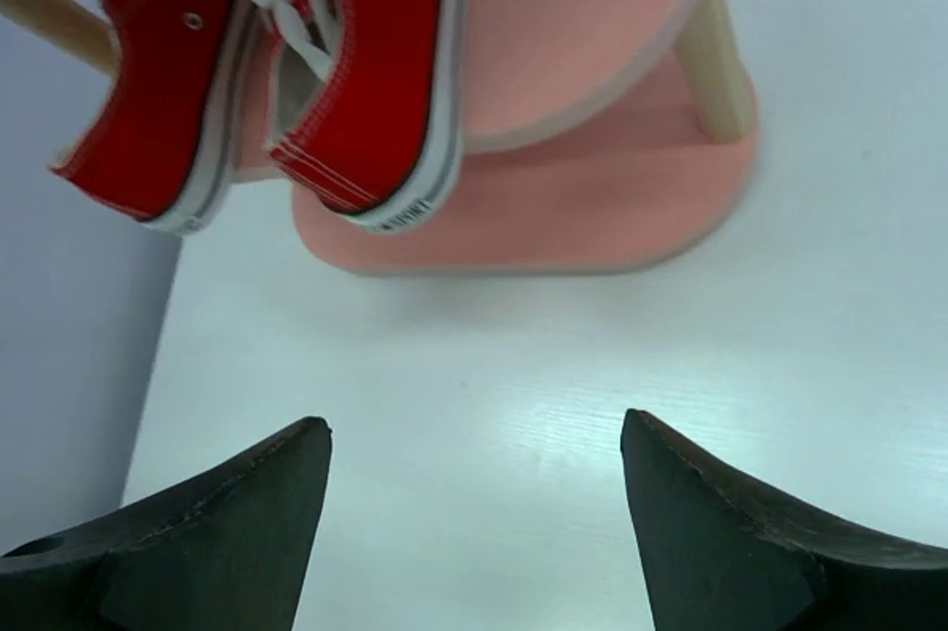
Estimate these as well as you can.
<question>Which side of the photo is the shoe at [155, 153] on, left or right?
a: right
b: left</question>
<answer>b: left</answer>
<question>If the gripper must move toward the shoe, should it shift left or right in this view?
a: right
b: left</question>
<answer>b: left</answer>
